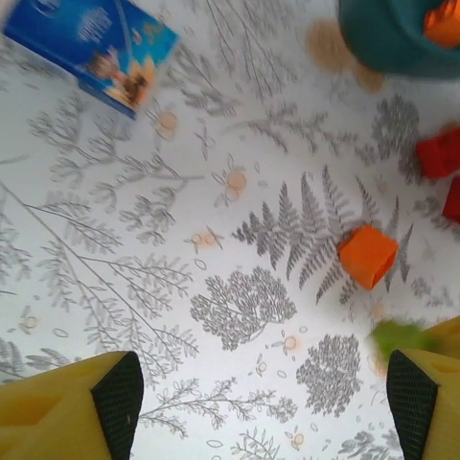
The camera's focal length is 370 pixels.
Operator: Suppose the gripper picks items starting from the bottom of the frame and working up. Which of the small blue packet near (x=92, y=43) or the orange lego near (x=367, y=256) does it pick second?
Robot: The small blue packet
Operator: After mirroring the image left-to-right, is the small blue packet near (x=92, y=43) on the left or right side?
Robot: Right
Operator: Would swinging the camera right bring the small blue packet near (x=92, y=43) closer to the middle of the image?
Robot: No
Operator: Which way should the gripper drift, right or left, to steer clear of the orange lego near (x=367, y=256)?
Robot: Left
